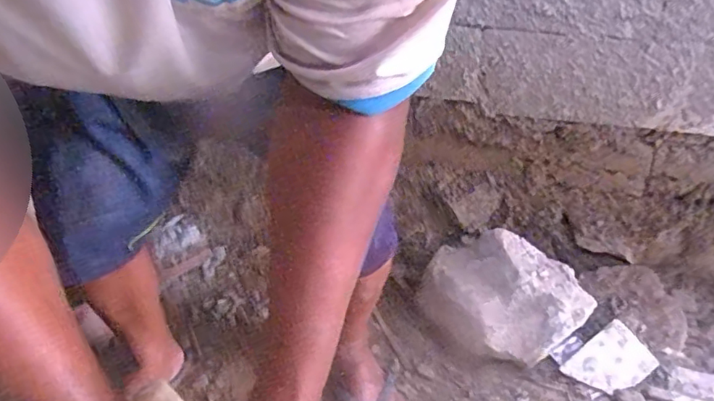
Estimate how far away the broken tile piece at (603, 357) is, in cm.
95.1
